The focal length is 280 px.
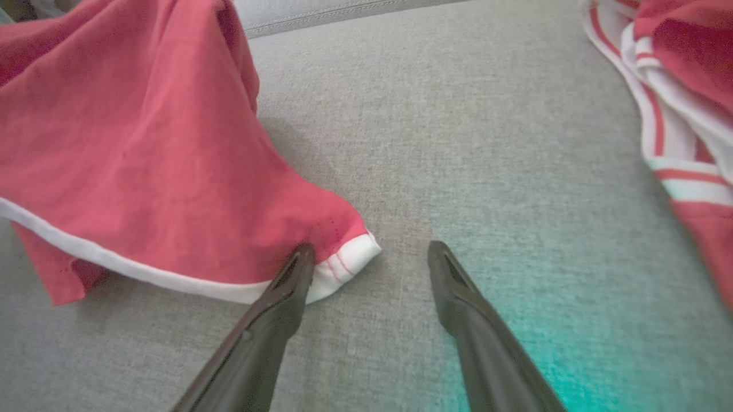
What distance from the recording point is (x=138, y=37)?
0.11 meters

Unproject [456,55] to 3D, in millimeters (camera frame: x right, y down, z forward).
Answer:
(53, -102, 165)

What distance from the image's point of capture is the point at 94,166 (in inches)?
4.27

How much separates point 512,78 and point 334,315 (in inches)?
5.66

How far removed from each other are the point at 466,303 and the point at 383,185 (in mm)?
61

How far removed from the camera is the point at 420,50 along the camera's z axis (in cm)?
17.8

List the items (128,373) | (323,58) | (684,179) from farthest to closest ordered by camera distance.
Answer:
1. (323,58)
2. (128,373)
3. (684,179)

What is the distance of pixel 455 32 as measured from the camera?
7.30 inches

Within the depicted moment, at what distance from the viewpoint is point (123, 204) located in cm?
9.8

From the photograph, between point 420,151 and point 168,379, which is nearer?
point 168,379

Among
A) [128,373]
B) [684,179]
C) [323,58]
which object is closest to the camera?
[684,179]

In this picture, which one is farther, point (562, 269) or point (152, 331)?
point (152, 331)

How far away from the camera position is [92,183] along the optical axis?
0.11 m

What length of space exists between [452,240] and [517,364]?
47 mm

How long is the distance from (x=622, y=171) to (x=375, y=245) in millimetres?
94

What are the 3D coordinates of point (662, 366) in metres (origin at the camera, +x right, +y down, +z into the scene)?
(0.079, 0.037, 0.071)

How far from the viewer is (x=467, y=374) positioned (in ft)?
0.23

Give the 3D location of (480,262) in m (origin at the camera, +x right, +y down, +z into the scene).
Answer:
(0.038, 0.011, 0.095)

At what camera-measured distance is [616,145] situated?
0.351 ft

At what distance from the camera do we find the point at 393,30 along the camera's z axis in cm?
21.1

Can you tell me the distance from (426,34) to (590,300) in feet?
0.64

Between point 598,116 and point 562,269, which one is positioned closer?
point 562,269
